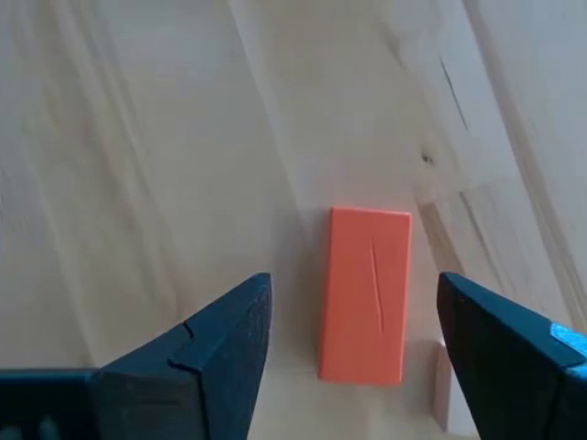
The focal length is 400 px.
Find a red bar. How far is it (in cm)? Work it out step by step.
Pixel: (368, 293)
Edges: (359, 384), (370, 209)
Size in the image = sqrt((370 - 359)^2 + (384 - 209)^2) = 175 px
True size: about 6.0 cm
Distance from the camera = focal length * true size / size in the image = 400 * 6.0 / 175 = 13.7 cm
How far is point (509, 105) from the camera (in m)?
0.155
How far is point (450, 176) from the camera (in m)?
0.154
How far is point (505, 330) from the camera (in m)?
0.073
